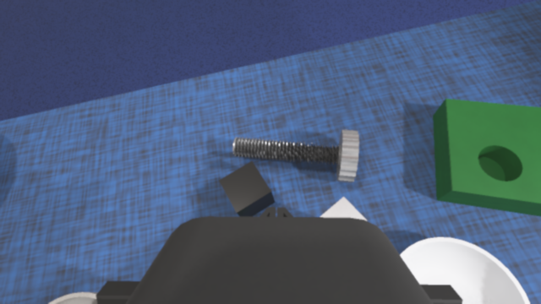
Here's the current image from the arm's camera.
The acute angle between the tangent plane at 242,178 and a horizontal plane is 0°.
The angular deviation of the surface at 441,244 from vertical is 29°.
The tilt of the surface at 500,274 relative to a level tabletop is 64°.
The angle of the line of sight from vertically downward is 27°.
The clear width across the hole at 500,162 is 1.3 inches.
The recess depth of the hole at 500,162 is 0.9 inches.
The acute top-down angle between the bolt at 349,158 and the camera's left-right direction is 8°.
